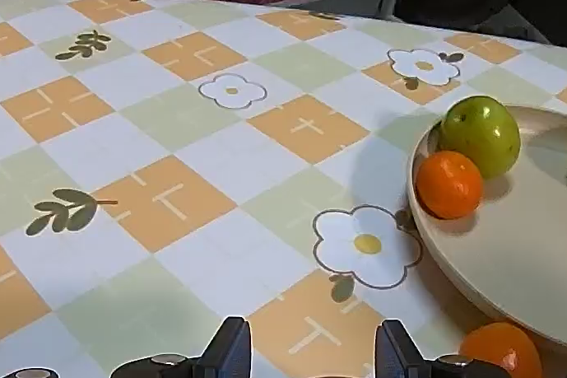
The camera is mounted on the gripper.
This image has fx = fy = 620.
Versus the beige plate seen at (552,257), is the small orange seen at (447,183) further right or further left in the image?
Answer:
left
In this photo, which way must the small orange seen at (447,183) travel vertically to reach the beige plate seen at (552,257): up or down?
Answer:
down
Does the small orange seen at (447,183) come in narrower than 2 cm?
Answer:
No.
